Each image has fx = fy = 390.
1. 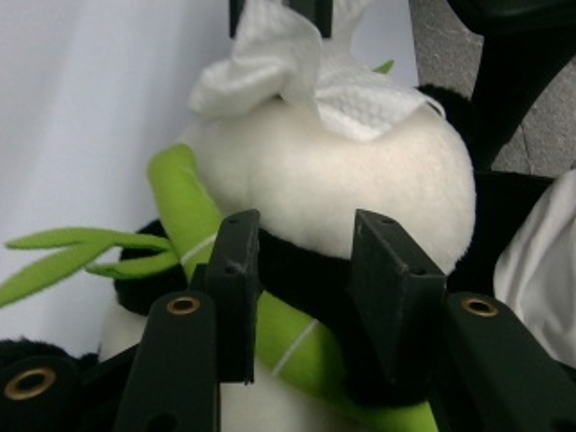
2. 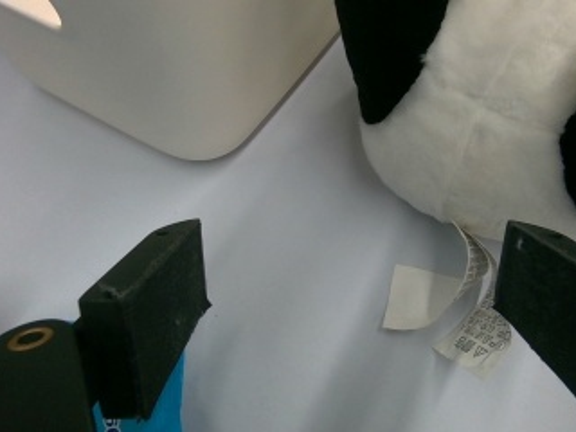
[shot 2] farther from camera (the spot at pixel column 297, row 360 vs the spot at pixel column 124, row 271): spot at pixel column 297, row 360
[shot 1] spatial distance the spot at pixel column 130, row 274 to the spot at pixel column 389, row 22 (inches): 11
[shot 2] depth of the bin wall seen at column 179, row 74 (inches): 6
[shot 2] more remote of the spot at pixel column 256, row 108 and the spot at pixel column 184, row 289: spot at pixel column 256, row 108
